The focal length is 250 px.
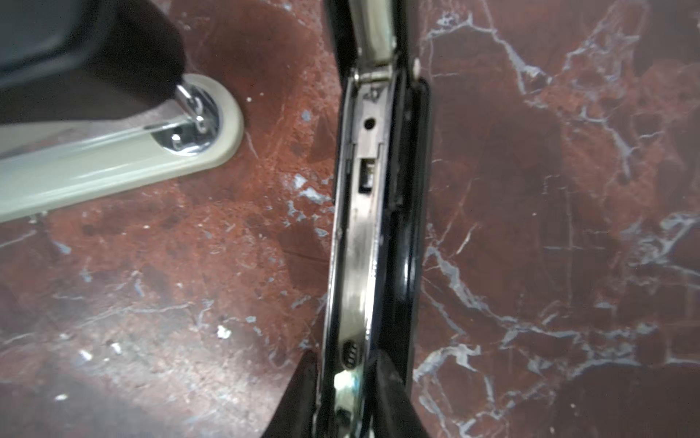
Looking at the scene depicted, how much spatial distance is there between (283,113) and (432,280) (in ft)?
0.361

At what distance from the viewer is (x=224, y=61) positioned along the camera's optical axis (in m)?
0.115

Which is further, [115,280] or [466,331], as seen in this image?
[466,331]

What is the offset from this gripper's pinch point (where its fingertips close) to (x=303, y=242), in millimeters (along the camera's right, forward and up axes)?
(-17, 25, 40)

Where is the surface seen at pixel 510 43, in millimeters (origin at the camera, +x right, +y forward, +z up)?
(99, 143, 96)

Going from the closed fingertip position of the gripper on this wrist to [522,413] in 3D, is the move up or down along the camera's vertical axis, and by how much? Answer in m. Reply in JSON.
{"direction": "down", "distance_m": 0.051}

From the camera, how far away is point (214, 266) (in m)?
0.112

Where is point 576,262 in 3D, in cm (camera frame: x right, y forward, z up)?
(14.2, 14.8, -2.3)

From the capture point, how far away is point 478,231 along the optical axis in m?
0.137

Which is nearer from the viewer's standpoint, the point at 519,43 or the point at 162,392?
the point at 162,392

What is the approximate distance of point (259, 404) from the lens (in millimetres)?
114

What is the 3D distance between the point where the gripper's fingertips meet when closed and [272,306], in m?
0.040

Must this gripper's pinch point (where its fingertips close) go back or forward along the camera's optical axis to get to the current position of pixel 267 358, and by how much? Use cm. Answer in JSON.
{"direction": "forward", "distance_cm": 2.0}

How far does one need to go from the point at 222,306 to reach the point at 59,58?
9.2 cm

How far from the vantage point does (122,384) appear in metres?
0.104

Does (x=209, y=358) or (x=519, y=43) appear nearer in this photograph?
(x=209, y=358)

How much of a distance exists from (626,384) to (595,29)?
208mm

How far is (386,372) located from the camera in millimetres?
79

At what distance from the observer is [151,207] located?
0.354 ft

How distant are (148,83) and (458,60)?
14.6 centimetres

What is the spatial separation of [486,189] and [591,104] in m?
0.091

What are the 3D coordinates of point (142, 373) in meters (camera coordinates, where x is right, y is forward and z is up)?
(-0.085, 0.105, -0.061)

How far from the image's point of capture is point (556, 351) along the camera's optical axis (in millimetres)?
144

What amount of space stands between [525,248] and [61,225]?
22.6 centimetres

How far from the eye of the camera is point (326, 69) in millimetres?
123
